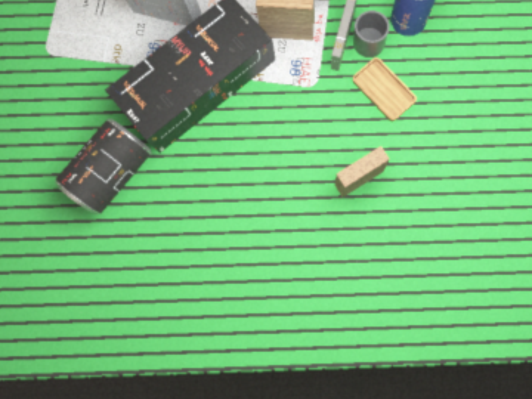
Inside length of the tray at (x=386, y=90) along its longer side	0.081 metres
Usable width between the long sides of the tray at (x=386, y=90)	0.045 metres
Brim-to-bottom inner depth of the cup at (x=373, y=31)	0.052 metres
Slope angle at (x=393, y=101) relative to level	0 deg
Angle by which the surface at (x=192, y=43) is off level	0 deg
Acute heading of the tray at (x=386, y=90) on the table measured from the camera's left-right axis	49 deg
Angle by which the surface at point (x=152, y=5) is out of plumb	0 deg
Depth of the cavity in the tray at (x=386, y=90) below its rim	0.009 metres
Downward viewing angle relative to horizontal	80 deg
